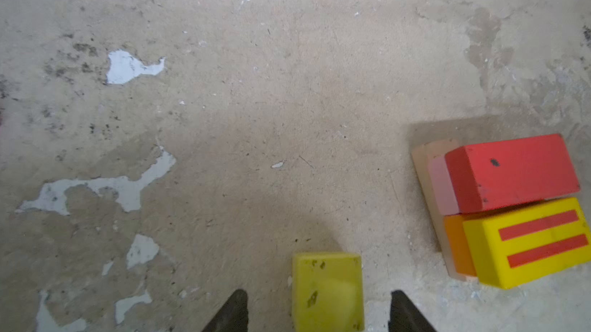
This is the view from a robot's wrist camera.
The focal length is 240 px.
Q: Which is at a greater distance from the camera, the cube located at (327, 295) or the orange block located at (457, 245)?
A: the orange block
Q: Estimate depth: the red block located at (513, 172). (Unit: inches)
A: 4.6 in
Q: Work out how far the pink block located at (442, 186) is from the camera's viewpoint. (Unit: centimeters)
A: 13.2 cm
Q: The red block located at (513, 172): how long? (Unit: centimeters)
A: 6.1 cm
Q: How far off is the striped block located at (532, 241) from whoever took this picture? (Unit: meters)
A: 0.109 m
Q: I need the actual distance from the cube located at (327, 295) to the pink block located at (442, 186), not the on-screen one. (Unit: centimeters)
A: 8.1 cm
